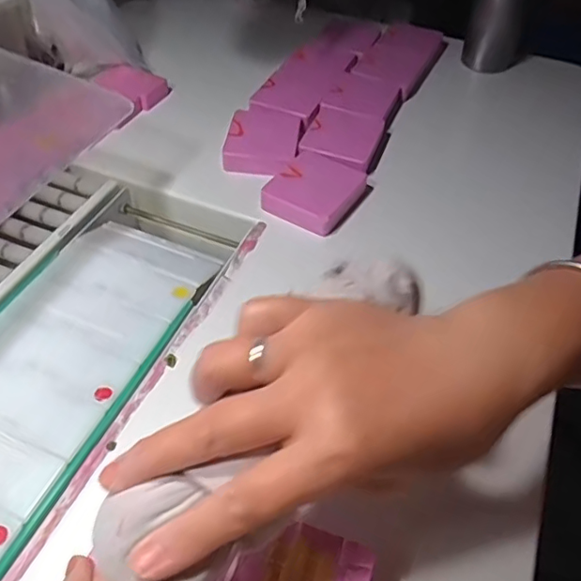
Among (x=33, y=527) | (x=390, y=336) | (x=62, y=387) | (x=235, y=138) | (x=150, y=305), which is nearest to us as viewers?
(x=390, y=336)

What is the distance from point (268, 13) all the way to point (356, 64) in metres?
0.184

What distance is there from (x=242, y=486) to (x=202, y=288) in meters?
0.250

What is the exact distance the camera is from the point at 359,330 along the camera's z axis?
222 millimetres

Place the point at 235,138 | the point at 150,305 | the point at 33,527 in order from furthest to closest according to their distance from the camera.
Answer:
the point at 235,138
the point at 150,305
the point at 33,527

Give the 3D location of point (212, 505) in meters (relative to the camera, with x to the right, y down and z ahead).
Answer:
(-0.028, 0.076, 0.199)

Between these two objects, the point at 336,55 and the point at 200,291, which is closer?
the point at 200,291

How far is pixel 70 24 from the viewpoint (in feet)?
1.799

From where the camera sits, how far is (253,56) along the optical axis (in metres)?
0.717

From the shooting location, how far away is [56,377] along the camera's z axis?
14.67 inches

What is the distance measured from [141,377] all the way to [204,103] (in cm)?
45.9

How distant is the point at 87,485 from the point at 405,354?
8.62 inches

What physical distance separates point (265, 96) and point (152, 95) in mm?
130

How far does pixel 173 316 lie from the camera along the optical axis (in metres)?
0.408

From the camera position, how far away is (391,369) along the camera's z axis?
0.211 m

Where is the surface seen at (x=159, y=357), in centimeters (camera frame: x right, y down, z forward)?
(-9.1, 4.6, 39.0)

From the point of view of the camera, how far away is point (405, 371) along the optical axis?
212 mm

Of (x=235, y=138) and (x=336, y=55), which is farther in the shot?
(x=336, y=55)

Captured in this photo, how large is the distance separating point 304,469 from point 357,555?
0.110m

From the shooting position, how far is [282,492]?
7.67 inches

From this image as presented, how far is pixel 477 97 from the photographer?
0.726m

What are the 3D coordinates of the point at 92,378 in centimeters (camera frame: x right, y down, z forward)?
(-13.1, 5.8, 37.2)

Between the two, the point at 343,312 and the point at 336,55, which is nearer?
the point at 343,312
